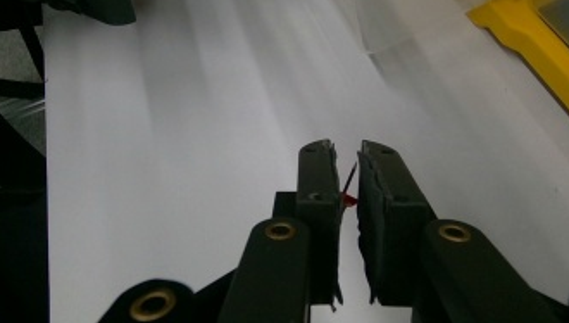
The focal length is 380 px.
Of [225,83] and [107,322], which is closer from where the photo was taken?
[107,322]

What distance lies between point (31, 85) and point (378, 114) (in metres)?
1.167

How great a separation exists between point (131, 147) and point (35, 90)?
104.7cm

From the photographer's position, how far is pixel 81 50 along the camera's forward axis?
0.942 feet

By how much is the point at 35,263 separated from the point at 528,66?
0.378m

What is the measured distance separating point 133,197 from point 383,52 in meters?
0.172

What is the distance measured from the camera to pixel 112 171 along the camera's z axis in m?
0.235

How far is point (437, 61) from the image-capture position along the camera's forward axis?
21.2 centimetres

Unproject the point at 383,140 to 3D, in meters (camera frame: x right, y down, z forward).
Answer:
(0.054, -0.011, 0.200)

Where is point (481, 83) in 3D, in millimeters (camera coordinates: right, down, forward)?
(110, -43, 199)

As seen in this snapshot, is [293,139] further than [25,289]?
No

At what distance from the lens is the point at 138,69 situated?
26.6 centimetres

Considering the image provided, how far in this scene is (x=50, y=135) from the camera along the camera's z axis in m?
0.258

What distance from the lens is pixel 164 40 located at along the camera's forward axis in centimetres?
27.2

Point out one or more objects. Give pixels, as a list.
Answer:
- small red pushpin (349, 196)

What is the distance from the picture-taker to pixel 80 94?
26.8 cm

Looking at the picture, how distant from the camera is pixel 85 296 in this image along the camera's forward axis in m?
0.207

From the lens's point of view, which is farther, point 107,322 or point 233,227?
point 233,227
